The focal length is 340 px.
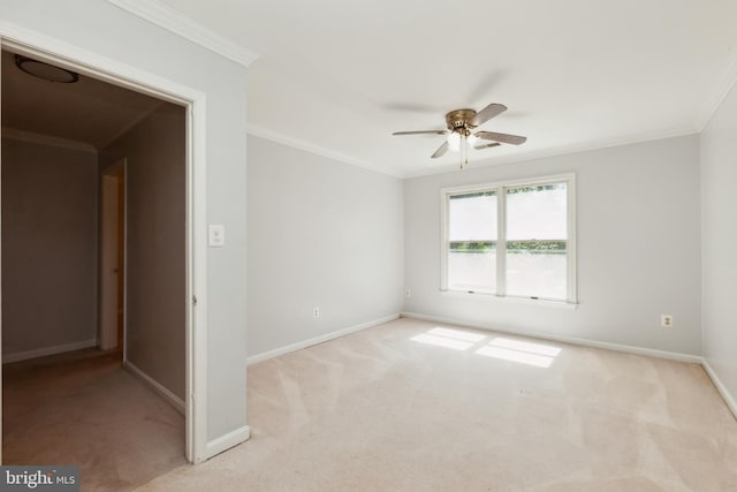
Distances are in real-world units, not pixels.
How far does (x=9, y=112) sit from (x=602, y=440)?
5.42 m

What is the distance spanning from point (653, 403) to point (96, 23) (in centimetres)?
432

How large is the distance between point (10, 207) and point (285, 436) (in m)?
3.90

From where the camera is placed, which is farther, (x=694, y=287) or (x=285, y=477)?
(x=694, y=287)

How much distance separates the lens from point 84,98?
2.78 meters

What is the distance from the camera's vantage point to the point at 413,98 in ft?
9.40

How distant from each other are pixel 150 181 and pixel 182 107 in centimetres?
83

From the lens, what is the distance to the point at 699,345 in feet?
11.6

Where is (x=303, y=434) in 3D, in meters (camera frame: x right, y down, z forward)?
(-0.43, 1.24, 2.25)

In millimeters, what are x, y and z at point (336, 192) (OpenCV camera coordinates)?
(-423, -707, 4559)

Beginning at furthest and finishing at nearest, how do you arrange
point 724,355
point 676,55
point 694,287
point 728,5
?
point 694,287
point 724,355
point 676,55
point 728,5

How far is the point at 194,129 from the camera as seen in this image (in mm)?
1959

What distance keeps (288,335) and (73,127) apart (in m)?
3.07

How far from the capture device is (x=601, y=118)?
3295 millimetres

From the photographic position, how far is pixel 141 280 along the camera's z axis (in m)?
3.16

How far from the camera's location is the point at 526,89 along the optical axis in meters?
2.70

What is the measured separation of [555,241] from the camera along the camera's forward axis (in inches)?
172

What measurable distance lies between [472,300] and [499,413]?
2.57m

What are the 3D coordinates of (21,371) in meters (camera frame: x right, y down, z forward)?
(-3.39, 1.22, 3.33)

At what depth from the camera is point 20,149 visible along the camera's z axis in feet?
12.0

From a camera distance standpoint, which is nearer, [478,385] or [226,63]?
[226,63]

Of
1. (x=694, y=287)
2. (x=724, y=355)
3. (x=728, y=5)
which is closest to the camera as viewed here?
(x=728, y=5)

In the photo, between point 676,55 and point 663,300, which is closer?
point 676,55
